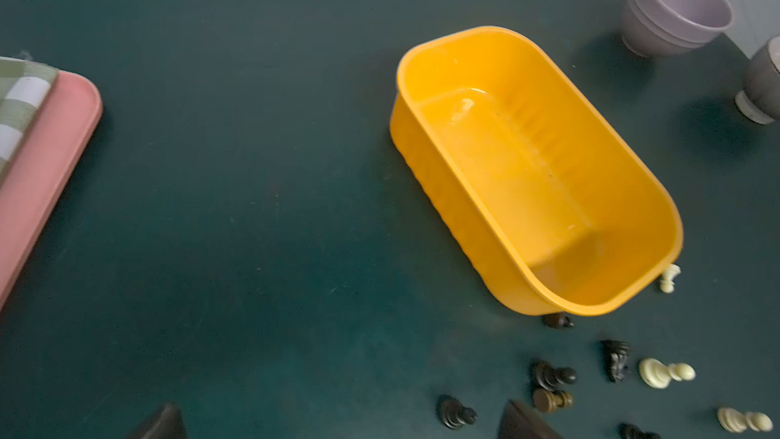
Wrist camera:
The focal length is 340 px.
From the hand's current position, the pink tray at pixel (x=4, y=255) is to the left.
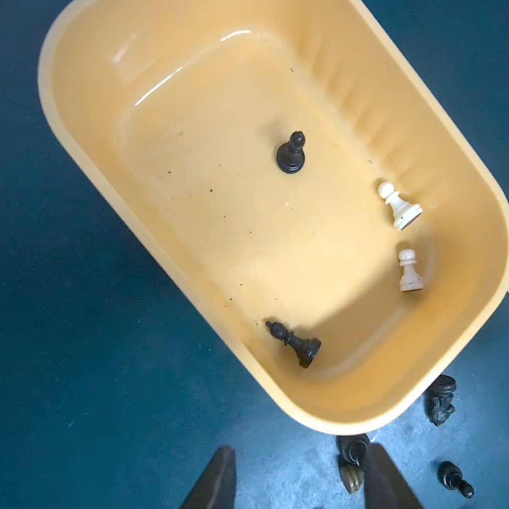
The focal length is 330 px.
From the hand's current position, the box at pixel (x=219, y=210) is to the left.
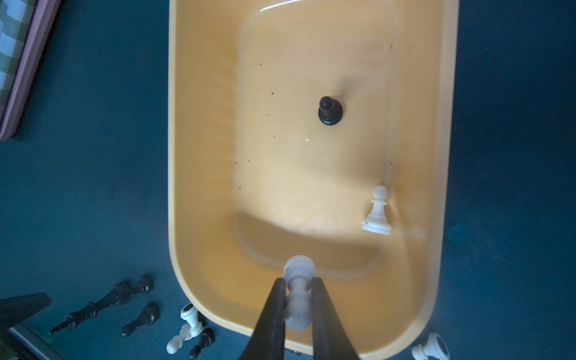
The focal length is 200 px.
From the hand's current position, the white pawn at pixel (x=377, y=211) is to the right.
